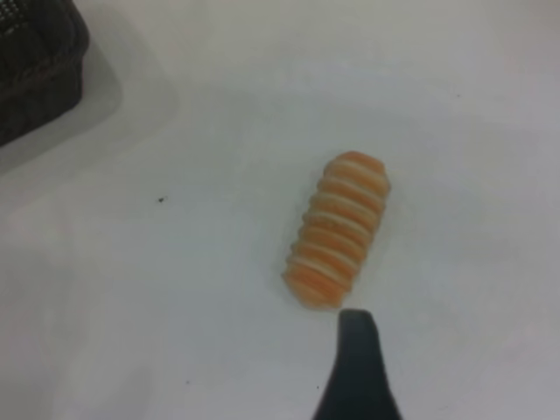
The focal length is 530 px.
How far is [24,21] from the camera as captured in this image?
0.55 meters

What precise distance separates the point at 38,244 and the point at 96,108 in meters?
0.15

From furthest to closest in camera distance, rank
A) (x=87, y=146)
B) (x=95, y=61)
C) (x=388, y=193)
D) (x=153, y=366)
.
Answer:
(x=95, y=61) > (x=87, y=146) > (x=388, y=193) > (x=153, y=366)

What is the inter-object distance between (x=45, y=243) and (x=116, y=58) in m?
0.22

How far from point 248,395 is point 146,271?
0.468ft

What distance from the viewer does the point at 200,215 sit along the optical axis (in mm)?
499

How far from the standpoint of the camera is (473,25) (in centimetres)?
57.0

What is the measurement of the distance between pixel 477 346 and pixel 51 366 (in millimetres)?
353

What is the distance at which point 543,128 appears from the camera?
515 mm

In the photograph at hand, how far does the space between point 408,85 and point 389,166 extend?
0.319 feet

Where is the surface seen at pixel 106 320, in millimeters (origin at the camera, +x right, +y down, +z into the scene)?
(-146, 92, 463)

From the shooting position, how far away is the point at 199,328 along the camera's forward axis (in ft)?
1.49

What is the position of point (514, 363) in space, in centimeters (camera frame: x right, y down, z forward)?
(19.0, 11.9, 42.9)

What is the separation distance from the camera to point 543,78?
0.54 meters

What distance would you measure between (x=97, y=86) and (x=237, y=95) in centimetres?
15.1

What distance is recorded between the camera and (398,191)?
0.50m

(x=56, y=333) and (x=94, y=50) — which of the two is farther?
(x=94, y=50)

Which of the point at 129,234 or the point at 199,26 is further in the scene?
the point at 199,26

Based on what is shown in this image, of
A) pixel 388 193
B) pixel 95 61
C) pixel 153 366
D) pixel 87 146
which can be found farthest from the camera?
pixel 95 61

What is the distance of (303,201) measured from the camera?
1.636 ft

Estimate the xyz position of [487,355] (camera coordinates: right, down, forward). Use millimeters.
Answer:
(171, 114, 432)

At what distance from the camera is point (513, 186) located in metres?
0.49

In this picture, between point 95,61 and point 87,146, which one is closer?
point 87,146
